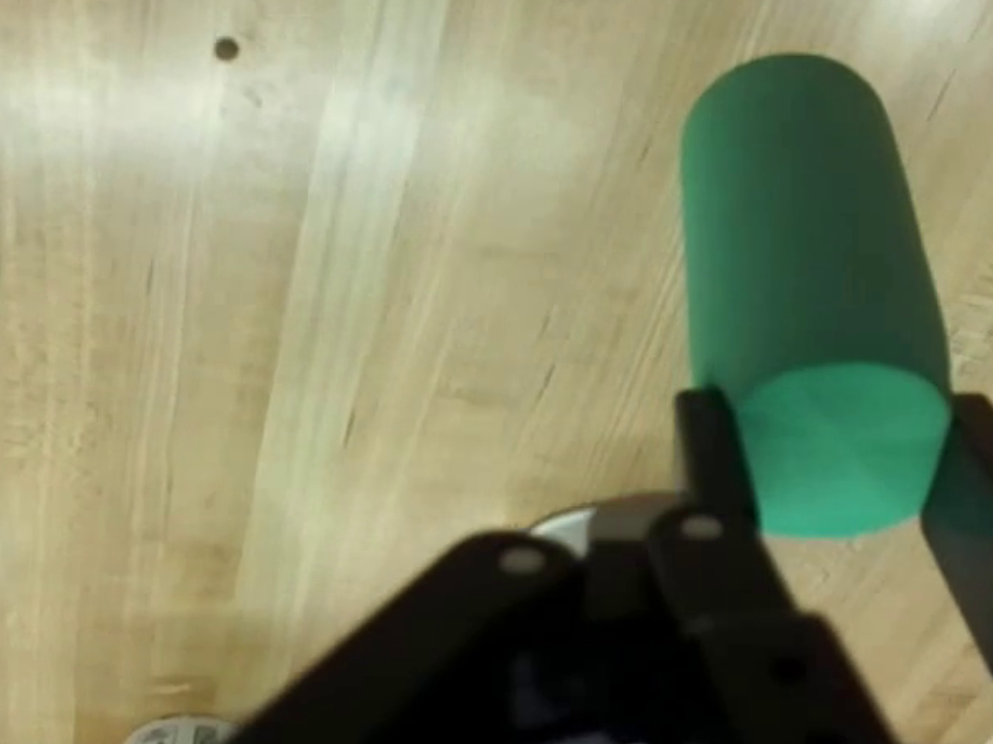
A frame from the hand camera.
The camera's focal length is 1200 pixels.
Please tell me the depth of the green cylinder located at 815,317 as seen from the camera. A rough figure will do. Approximately 6 in
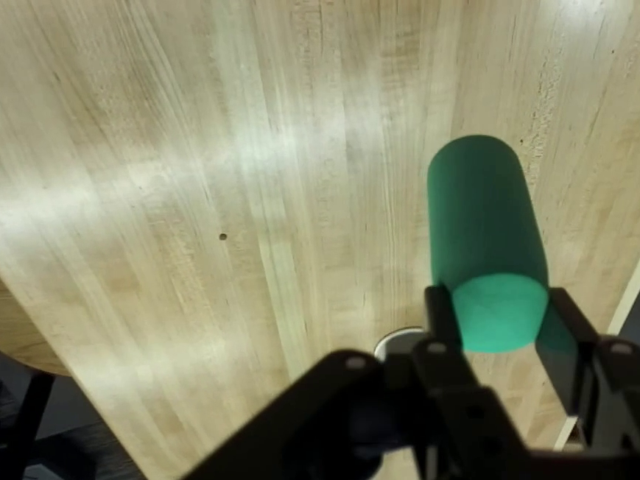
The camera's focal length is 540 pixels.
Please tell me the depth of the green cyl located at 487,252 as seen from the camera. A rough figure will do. Approximately 6 in
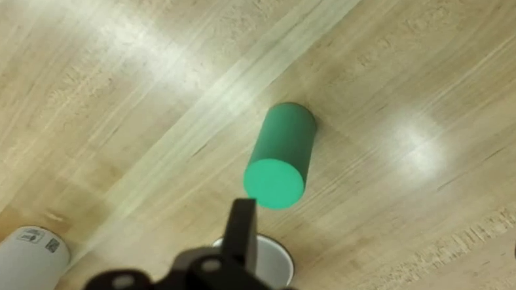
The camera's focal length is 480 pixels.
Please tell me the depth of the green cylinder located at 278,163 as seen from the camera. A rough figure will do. Approximately 11 in
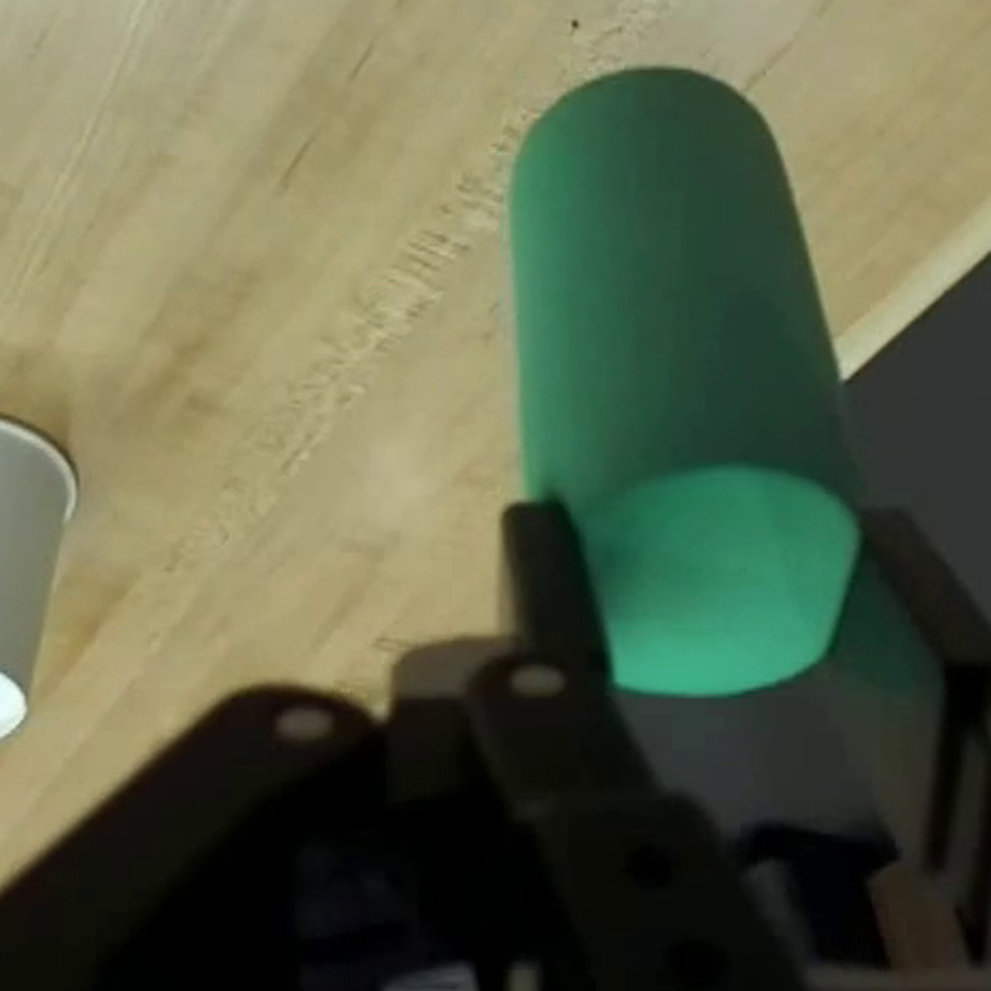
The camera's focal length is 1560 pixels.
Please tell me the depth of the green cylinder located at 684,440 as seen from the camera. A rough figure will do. Approximately 6 in
